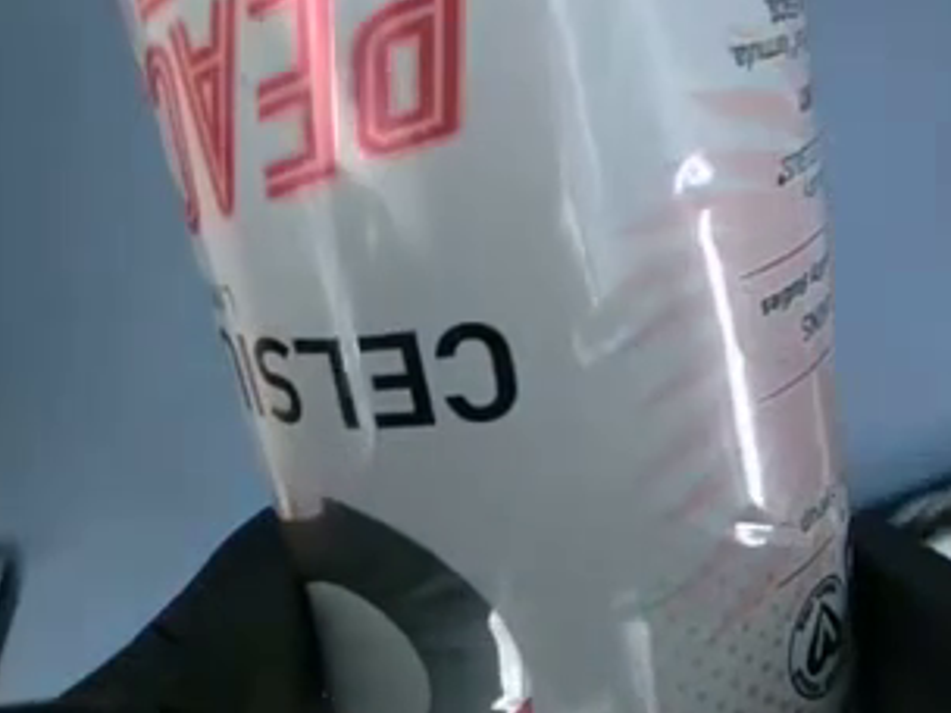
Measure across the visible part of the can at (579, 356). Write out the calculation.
Physical size ≈ 4.9 cm
Edges: (238, 392), (829, 331)
Apparent size = √((829 - 238)² + (392 - 331)²) = 594 px
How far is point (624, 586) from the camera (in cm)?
7.8
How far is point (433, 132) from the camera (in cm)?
6.9
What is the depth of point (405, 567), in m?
0.08
